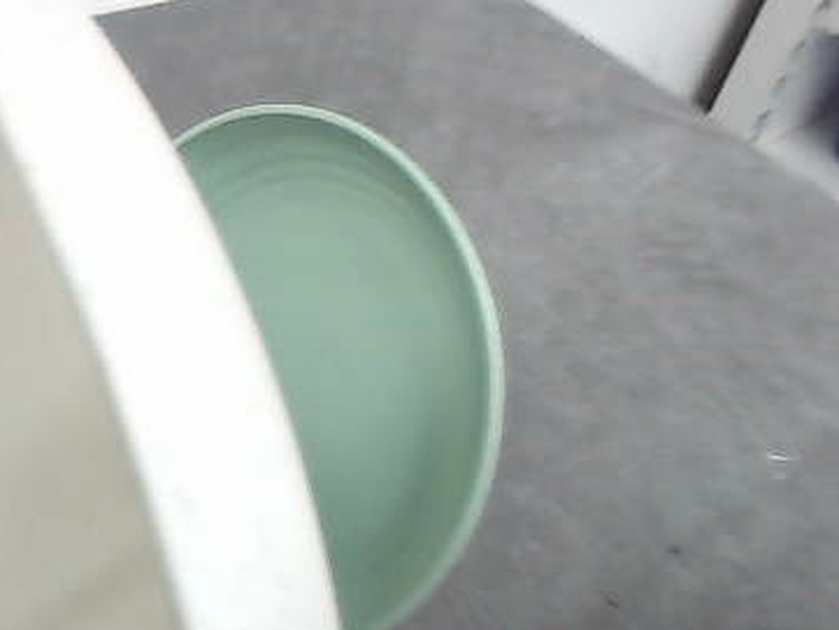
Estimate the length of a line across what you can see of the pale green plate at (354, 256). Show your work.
Physical span ≈ 16.9 cm
Opposite edges: (295, 104), (452, 564)
Apparent span = sqrt((452 - 295)^2 + (564 - 104)^2) = 486 px
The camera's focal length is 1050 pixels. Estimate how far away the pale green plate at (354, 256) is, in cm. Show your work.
Distance from the camera = focal length * physical span / apparent span = 1050 * 16.9 / 486 = 36.5 cm
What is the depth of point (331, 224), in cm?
39.0
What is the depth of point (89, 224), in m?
0.069
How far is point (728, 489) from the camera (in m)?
0.553
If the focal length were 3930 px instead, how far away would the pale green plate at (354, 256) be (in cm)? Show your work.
Distance from the camera = focal length * physical span / apparent span = 3930 * 16.9 / 486 = 136.7 cm
